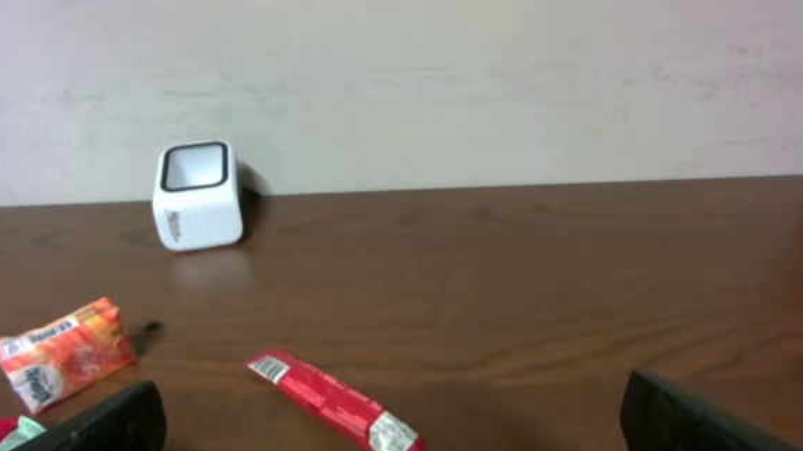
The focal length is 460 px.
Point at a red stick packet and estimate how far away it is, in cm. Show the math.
Position in the image: (324, 395)
Edge pixels: (328, 422), (353, 389)
Apparent size = sqrt((353 - 328)^2 + (422 - 389)^2) = 41 px
Actual size ≈ 2.4 cm
Distance from the camera = focal length * actual size / apparent size = 460 * 2.4 / 41 = 26.9 cm
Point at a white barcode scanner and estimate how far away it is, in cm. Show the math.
Position in the image: (197, 181)
Edge pixels: (153, 201), (239, 190)
Apparent size = sqrt((239 - 153)^2 + (201 - 190)^2) = 87 px
Actual size ≈ 8.7 cm
Distance from the camera = focal length * actual size / apparent size = 460 * 8.7 / 87 = 46.0 cm
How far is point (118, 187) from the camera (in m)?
0.616
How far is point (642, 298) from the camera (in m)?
0.379
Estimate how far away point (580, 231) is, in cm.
48.3
